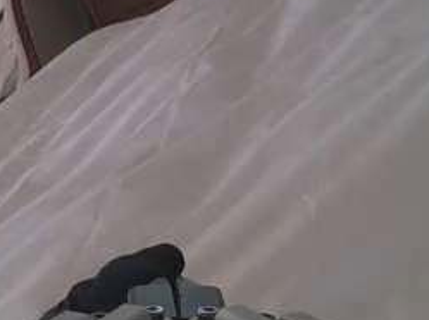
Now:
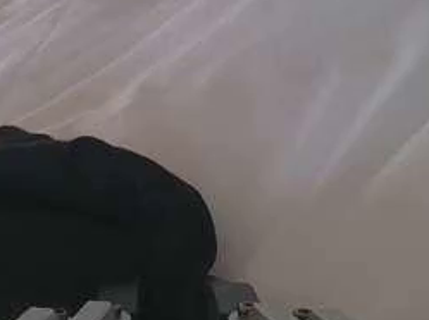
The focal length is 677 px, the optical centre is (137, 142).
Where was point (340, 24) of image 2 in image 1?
[393, 261]
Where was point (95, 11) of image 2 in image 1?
[137, 204]
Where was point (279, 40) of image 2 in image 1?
[337, 271]
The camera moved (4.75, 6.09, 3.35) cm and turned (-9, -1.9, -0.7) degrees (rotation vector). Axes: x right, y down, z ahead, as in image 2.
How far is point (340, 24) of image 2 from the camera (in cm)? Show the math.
In image 1: (393, 261)
Lens distortion: small
With the camera's turn undone = (393, 261) rotated by (9, 1.9, 0.7) degrees = (414, 158)
Shift in y = 158 - 24 = 134 px
Pixels from centre = 158 - 142 = 16 px
Depth = (focal length * move down - pixels from centre * move ahead) / shift = (677 * 6.09 - 16 * 3.35) / 134 = (4122.93 - 53.6) / 134 = 4069.33 / 134 = 30.4 cm
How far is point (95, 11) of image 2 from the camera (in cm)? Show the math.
In image 1: (137, 204)
Lens distortion: small
With the camera's turn undone = (137, 204) rotated by (9, 1.9, 0.7) degrees = (159, 98)
Shift in y = 98 - 11 = 87 px
Pixels from centre = 98 - 142 = -44 px
Depth = (focal length * move down - pixels from centre * move ahead) / shift = (677 * 6.09 - (-44) * 3.35) / 87 = (4122.93 - (-147.4)) / 87 = 4270.33 / 87 = 49.1 cm
